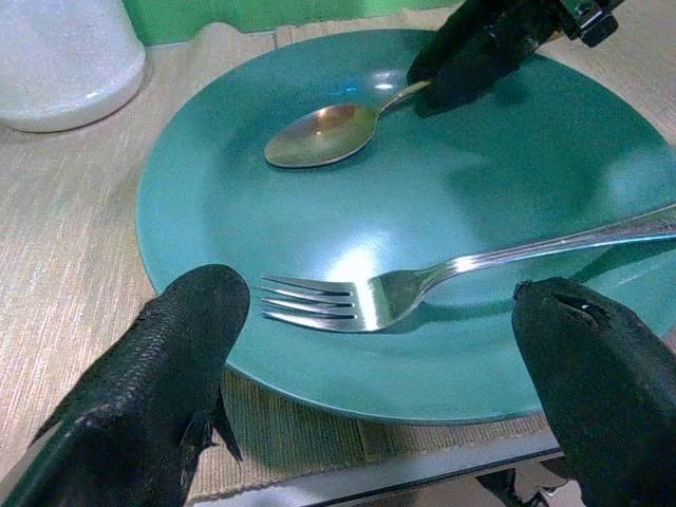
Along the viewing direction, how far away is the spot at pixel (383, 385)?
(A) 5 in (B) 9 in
A
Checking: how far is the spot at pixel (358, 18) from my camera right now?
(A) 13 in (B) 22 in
A
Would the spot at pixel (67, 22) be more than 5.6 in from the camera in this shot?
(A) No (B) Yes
B
